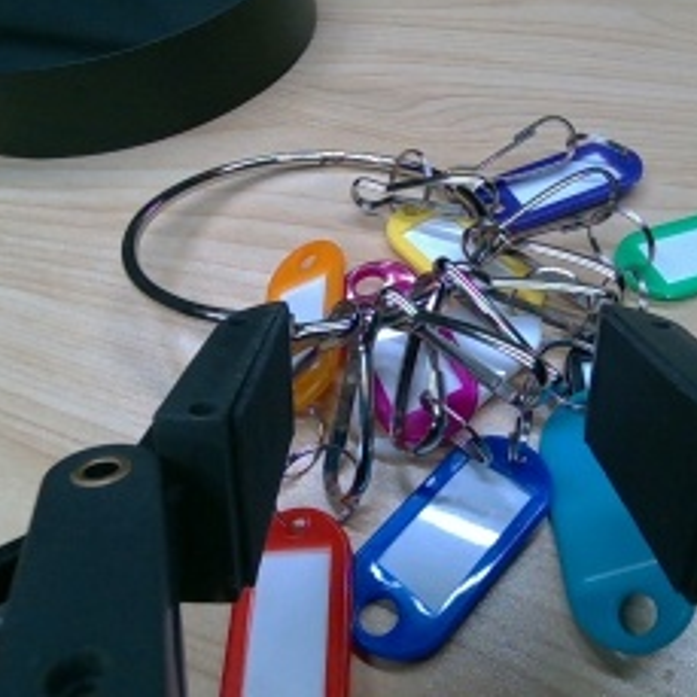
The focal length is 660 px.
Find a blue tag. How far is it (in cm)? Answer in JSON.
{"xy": [430, 561], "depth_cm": 11.7}
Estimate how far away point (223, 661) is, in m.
0.112
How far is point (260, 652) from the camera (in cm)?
11.0
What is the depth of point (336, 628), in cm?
11.0
